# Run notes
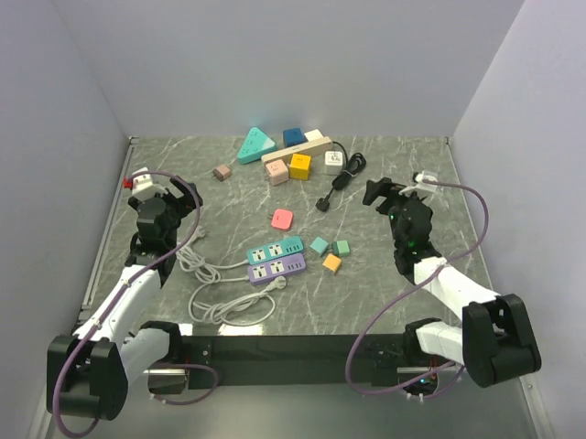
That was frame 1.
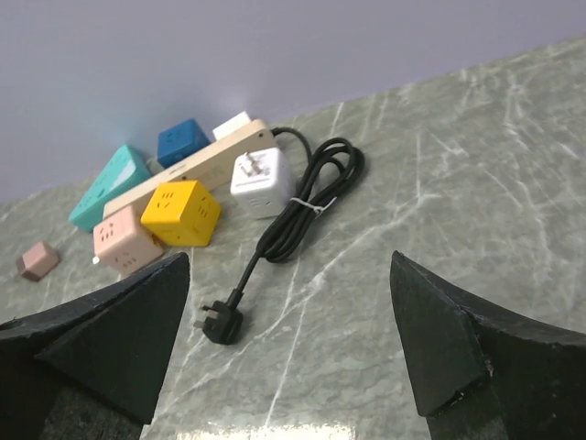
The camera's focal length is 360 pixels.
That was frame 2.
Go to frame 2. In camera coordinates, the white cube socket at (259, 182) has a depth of 38 cm.
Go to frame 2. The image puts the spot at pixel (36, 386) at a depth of 7 cm.
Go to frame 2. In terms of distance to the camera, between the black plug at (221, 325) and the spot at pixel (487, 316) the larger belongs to the black plug at (221, 325).
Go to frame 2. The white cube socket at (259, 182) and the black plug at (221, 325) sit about 15 cm from each other.
